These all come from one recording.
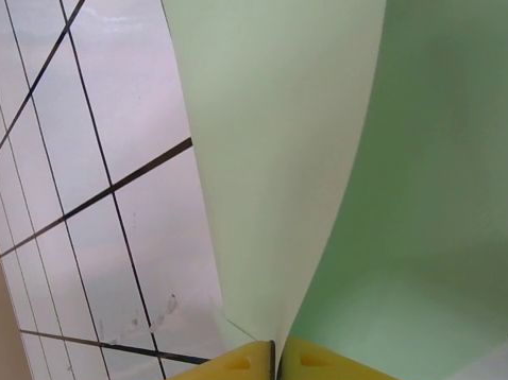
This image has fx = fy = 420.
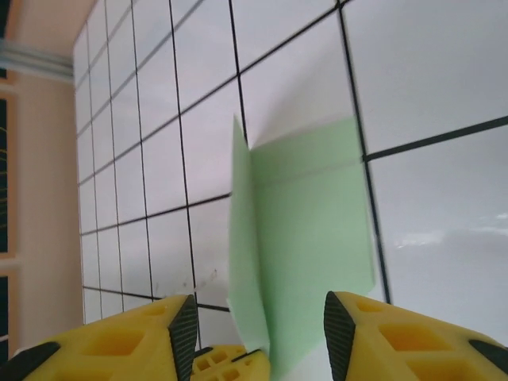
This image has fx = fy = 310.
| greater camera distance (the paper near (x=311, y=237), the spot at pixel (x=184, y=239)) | The spot at pixel (x=184, y=239). |
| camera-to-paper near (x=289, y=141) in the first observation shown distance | 13.5 cm. |
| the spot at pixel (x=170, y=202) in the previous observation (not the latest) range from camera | 20.0 cm. |
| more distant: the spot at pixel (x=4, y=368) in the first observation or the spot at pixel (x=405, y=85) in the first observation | The spot at pixel (x=4, y=368) in the first observation. |
